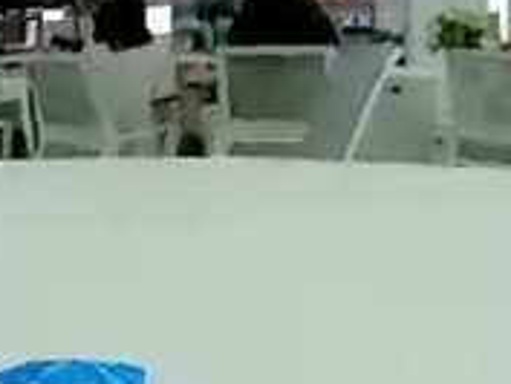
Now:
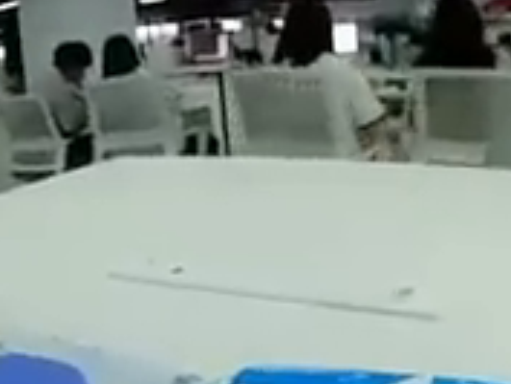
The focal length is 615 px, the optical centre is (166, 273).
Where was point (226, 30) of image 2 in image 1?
[45, 19]
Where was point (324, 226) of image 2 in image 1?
[56, 265]
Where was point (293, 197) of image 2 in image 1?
[35, 218]
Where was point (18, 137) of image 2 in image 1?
out of view
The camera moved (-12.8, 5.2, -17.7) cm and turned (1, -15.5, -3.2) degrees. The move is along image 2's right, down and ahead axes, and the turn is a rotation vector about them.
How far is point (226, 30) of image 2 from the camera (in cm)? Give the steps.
Match in image 1: (45, 19)
Lens distortion: too large to triangulate
Depth ≈ 379.6 cm
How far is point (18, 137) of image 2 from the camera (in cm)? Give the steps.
Match in image 1: out of view, so can't triangulate
Depth ≈ 362.9 cm
